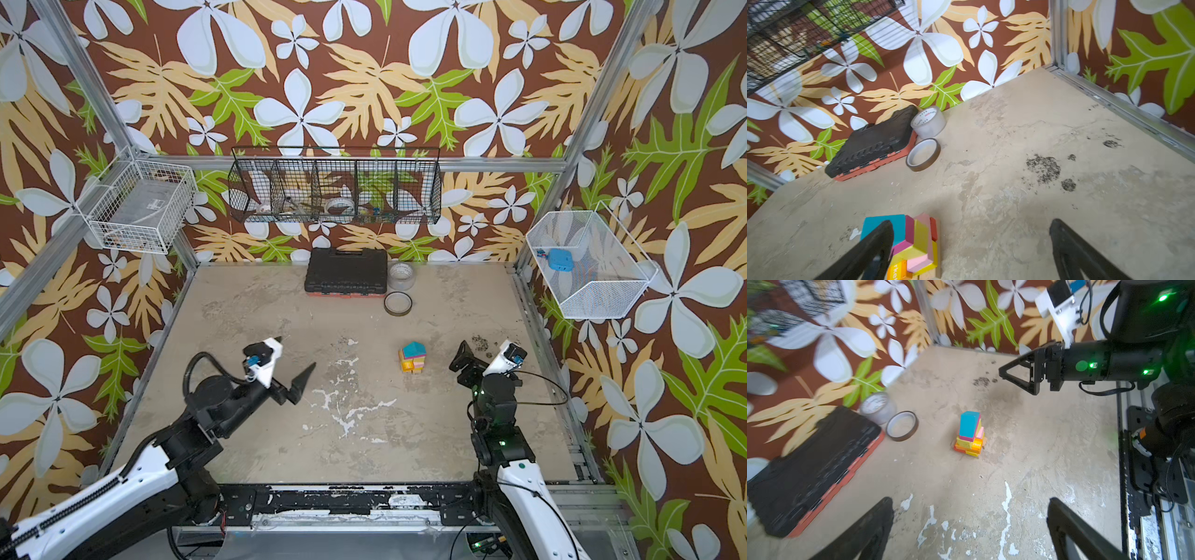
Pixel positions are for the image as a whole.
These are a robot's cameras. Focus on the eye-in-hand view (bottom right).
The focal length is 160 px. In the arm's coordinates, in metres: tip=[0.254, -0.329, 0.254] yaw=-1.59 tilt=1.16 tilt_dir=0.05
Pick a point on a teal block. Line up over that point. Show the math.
Teal block: pixel (969, 424)
Where the gripper would land: (991, 541)
Offset right in the picture ≈ -0.023 m
Offset up in the picture ≈ 0.177 m
Picture right, in the arm's axes = (cos(yaw), sin(yaw)) = (cos(-1.59), sin(-1.59)) = (-0.019, -1.000)
Picture up, in the arm's axes = (-sin(yaw), cos(yaw)) = (1.000, -0.019)
Move = offset right * picture right + offset up * picture up = -0.023 * (-0.019, -1.000) + 0.177 * (1.000, -0.019) = (0.177, 0.020) m
Target = tip + move = (0.254, -0.329) + (0.177, 0.020) = (0.431, -0.309) m
Length of the move = sqrt(0.177^2 + 0.020^2) = 0.178 m
Lined up already (within 0.02 m)? 0.178 >= 0.02, so no
